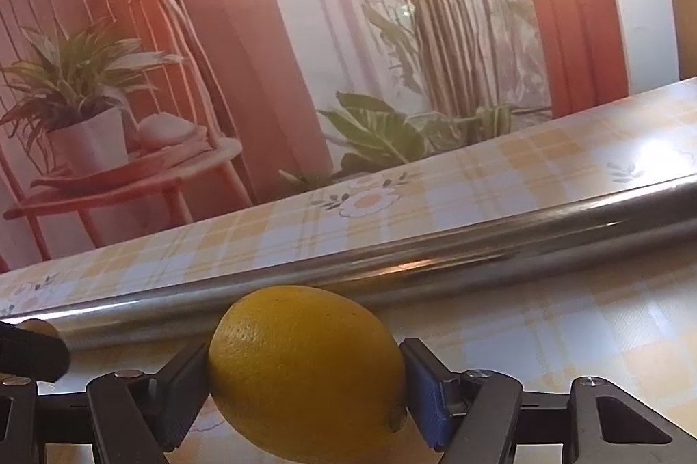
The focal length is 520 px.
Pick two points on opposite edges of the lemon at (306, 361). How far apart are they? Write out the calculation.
Physical size ≈ 4.7 cm
Edge pixels: (306, 286), (306, 463)
Size in the image = 463 − 286 = 177 px
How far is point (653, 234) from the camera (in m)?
0.178
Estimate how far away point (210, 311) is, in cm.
23.6
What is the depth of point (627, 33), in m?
0.472
